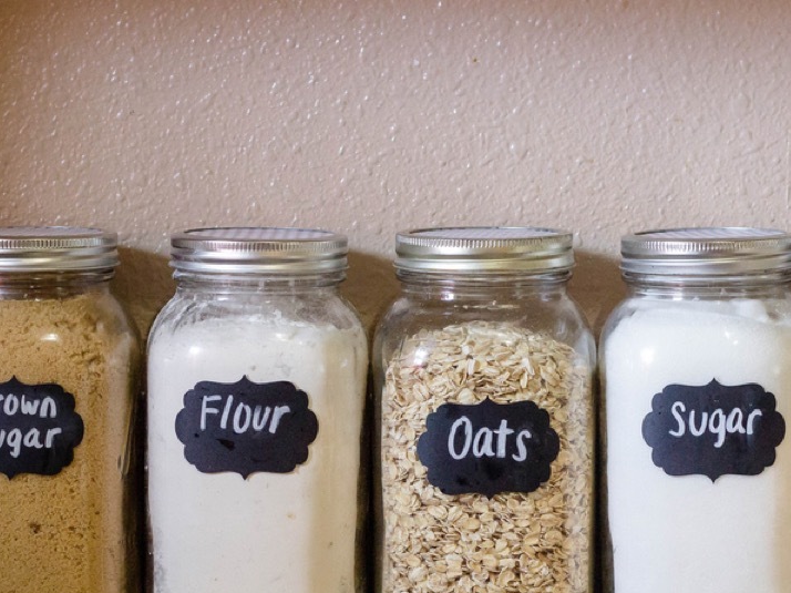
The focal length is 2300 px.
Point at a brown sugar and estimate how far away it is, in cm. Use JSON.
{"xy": [30, 528], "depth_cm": 113.2}
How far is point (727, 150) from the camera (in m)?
1.217
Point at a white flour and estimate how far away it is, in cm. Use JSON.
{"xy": [257, 524], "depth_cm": 112.9}
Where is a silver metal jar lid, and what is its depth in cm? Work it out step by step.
Position in the image: (259, 251)
Endpoints: (171, 251), (346, 252)
Span in pixels = √((346 − 171)² + (252 − 251)²) = 175 px
Real span ≈ 8.6 cm
Distance from the camera = focal length × real span / span in pixels = 2300 × 8.6 / 175 = 113.0 cm
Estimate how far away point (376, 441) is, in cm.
115.8
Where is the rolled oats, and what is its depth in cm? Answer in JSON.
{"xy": [483, 545], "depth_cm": 112.6}
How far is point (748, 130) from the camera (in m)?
1.215
